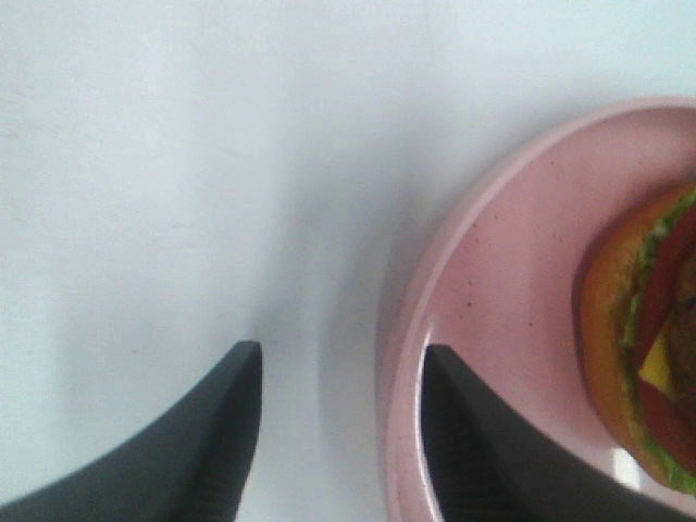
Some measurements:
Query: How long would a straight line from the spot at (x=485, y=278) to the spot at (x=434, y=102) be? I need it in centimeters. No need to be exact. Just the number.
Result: 6
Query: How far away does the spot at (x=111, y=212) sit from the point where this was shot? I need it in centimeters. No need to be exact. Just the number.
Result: 15
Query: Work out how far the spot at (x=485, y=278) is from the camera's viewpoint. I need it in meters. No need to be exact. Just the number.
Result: 0.17
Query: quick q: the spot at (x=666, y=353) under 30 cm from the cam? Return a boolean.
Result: true
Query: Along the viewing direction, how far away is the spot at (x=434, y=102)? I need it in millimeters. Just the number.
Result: 183
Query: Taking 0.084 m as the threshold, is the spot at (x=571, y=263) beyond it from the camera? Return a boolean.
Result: true
